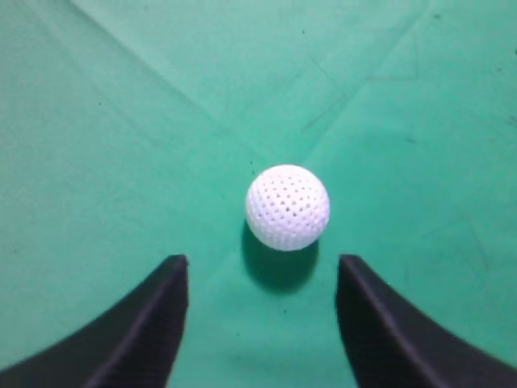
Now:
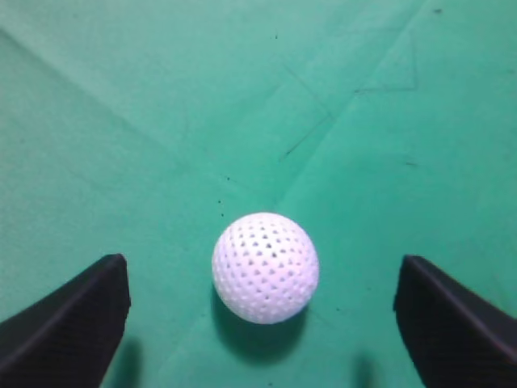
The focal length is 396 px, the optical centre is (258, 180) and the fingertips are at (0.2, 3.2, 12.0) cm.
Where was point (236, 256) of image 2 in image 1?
[262, 200]
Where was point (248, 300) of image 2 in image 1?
[272, 232]
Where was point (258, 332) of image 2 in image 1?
[277, 267]
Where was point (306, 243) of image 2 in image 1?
[320, 189]
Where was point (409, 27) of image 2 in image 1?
[413, 28]
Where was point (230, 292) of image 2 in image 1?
[258, 226]
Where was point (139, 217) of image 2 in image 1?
[187, 169]
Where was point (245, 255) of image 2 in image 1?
[269, 199]
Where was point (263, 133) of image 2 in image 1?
[289, 108]
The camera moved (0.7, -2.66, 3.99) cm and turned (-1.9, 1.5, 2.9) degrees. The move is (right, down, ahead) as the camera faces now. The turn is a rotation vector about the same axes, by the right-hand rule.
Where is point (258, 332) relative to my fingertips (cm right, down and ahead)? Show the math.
In image 1: (277, 267)
Lens distortion: small
Without the rotation = (277, 267) rotated by (1.9, -1.5, -2.9) degrees = (271, 252)
Shift in y = 252 - 332 = -80 px
Pixels from centre = 252 - 180 = 72 px
Depth = (focal length × move down - pixels from centre × move ahead) / shift = (396 × (-2.66) - 72 × 3.99) / (-80) = (-1053.36 - 287.28) / (-80) = -1340.64 / (-80) = 16.8 cm
Right of the camera = (x - centre x) × depth / focal length = (258 - 258) × 16.8 / 396 = 0.0 cm
Down from the camera = (y - centre y) × depth / focal length = (332 - 180) × 16.8 / 396 = 6.4 cm
Offset = (right, down, depth) - fingertips = (0.0, 6.4, 16.8) - (0.2, 3.2, 12.0) = (-0.2, 3.2, 4.8) cm
Between the fingers? no
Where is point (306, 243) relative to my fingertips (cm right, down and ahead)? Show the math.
In image 1: (320, 189)
Lens distortion: small
Without the rotation = (320, 189) rotated by (1.9, -1.5, -2.9) degrees = (309, 173)
Shift in y = 173 - 243 = -70 px
Pixels from centre = 173 - 180 = -7 px
Depth = (focal length × move down - pixels from centre × move ahead) / shift = (396 × (-2.66) - (-7) × 3.99) / (-70) = (-1053.36 - (-27.93)) / (-70) = -1025.43 / (-70) = 14.6 cm
Right of the camera = (x - centre x) × depth / focal length = (306 - 258) × 14.6 / 396 = 1.8 cm
Down from the camera = (y - centre y) × depth / focal length = (243 - 180) × 14.6 / 396 = 2.3 cm
Offset = (right, down, depth) - fingertips = (1.8, 2.3, 14.6) - (0.2, 3.2, 12.0) = (1.6, -0.9, 2.6) cm
Between the fingers? no
